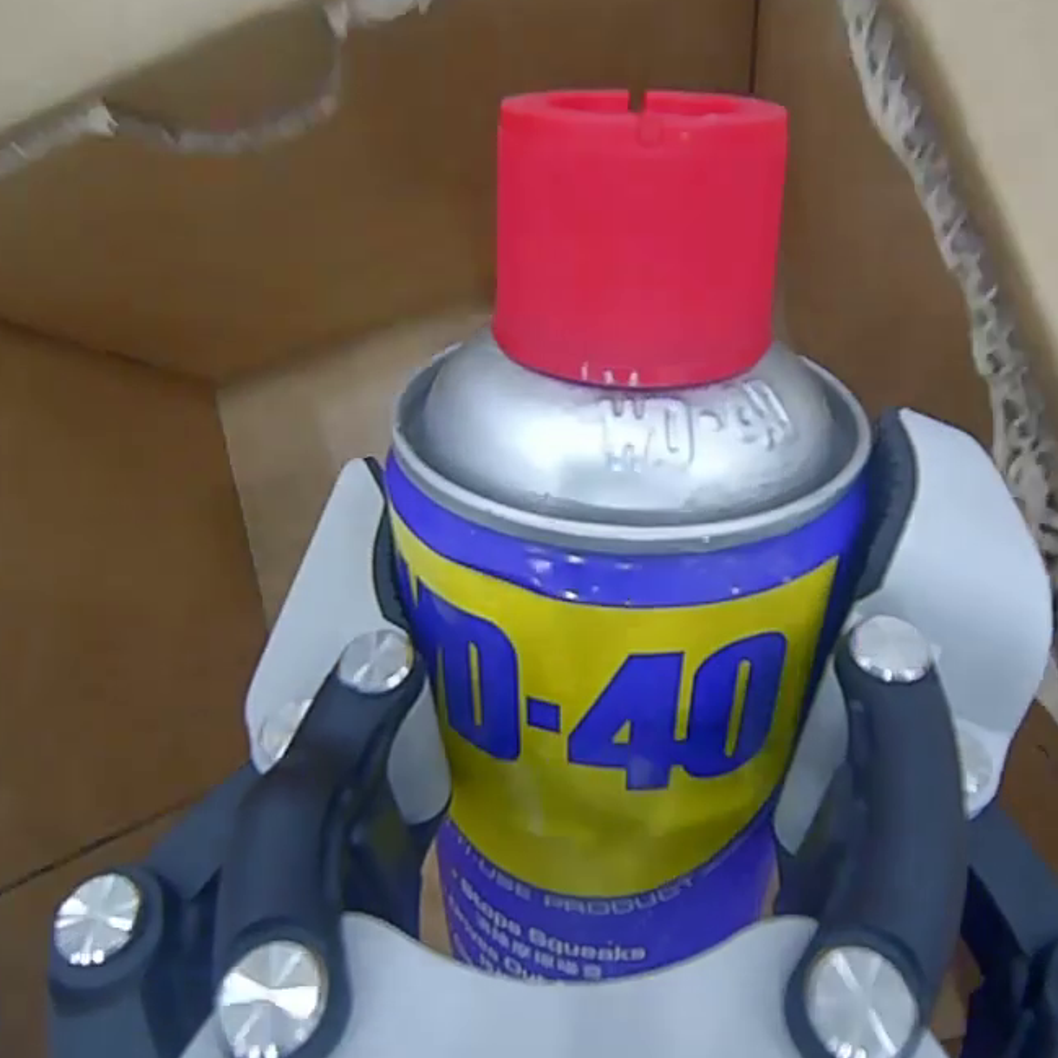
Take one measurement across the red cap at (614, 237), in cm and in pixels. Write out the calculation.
Real size ≈ 3.1 cm
Edges: (495, 233), (778, 244)
Size in the image = sqrt((778 - 495)^2 + (244 - 233)^2) = 283 px
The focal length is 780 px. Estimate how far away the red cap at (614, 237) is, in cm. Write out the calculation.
Depth = focal length * real size / size in the image = 780 * 3.1 / 283 = 8.5 cm
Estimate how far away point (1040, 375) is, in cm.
11.4
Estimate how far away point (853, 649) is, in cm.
8.3
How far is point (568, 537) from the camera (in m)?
0.08
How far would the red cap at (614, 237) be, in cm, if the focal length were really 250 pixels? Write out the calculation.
Depth = focal length * real size / size in the image = 250 * 3.1 / 283 = 2.7 cm
